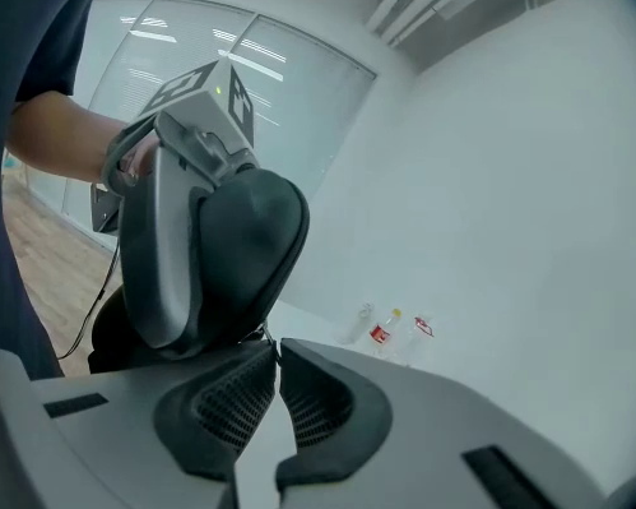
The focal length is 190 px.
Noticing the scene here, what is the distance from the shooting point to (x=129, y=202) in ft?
0.24

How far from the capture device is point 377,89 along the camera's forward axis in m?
1.28

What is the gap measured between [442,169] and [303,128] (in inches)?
40.09

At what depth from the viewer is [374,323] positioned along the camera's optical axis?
0.71 metres

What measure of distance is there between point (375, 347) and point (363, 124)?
150.7 cm

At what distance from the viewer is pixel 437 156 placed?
2.623ft

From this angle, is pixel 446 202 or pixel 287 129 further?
pixel 287 129

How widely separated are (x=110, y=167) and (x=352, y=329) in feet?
2.61

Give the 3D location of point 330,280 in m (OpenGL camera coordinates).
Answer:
(0.073, -0.144, -1.098)

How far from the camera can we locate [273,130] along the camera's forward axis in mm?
1243

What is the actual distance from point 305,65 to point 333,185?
3.279 ft

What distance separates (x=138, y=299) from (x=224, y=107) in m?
0.13

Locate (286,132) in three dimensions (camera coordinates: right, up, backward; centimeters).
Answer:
(-20.9, 91.5, -126.7)

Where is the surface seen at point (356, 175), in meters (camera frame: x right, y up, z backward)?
(0.311, 0.607, -1.444)

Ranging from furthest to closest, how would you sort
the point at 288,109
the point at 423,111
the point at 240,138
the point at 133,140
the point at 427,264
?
the point at 288,109
the point at 423,111
the point at 427,264
the point at 240,138
the point at 133,140

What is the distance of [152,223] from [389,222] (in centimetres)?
96.4

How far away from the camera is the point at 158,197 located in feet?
0.24

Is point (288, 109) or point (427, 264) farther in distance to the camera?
point (288, 109)

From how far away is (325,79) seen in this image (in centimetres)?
119.5

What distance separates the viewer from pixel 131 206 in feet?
0.23

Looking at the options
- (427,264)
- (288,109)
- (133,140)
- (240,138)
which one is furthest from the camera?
(288,109)

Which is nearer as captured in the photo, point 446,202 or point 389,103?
point 446,202

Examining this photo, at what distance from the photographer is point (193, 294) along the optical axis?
0.08 meters
